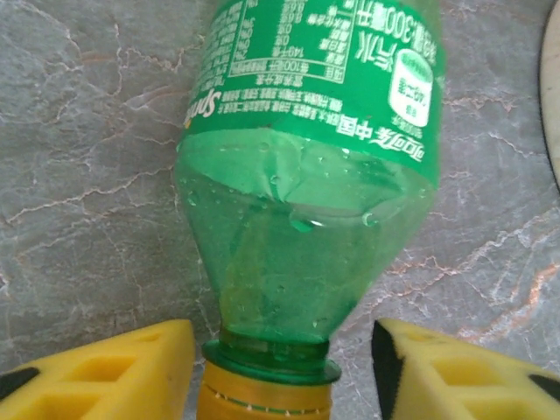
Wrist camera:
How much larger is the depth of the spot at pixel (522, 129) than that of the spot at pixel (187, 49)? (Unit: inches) 2.8 inches
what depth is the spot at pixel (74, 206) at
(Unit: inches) 3.7 inches
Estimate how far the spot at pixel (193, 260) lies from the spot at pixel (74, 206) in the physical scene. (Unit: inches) 1.4 inches
